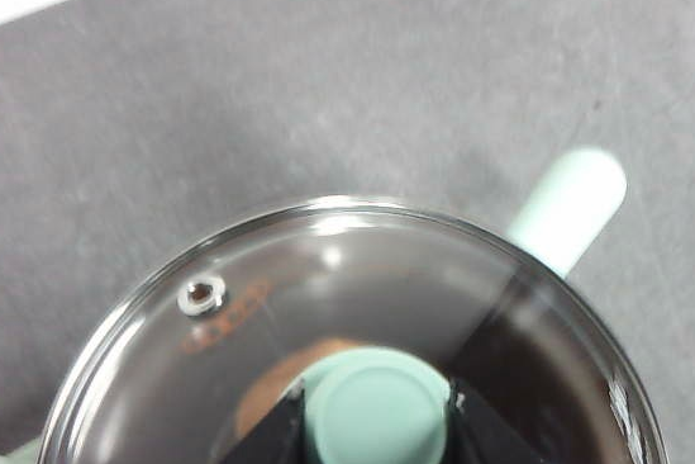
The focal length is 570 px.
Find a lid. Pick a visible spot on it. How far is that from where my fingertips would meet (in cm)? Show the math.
Where the fingertips would meet: at (382, 403), depth ≈ 12.3 cm
Lid: at (299, 284), depth ≈ 18.5 cm
Forward = object depth − fingertip depth = 18.5 − 12.3 = 6.2 cm
Right of the fingertips ≈ -2.6 cm
Down from the fingertips ≈ -2.3 cm
Total distance = √(forward² + right² + down²) = √(6.2² + (-2.6)² + (-2.3)²) = 7.1 cm
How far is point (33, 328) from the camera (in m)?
0.309
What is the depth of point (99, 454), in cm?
15.5
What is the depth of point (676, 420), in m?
0.308
